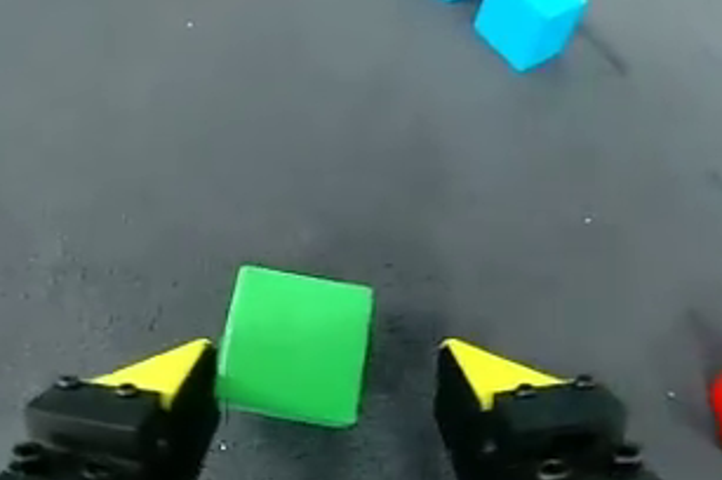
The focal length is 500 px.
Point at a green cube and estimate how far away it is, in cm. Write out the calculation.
Position in the image: (295, 328)
Opposite edges: (224, 334), (363, 360)
Apparent size = √((363 − 224)² + (360 − 334)²) = 141 px
Real size ≈ 2.8 cm
Distance = focal length × real size ÷ apparent size = 500 × 2.8 ÷ 141 = 9.9 cm
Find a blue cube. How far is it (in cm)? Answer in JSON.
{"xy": [530, 15], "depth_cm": 16.6}
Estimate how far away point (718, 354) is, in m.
0.128
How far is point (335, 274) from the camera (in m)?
0.134
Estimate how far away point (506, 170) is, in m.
0.158
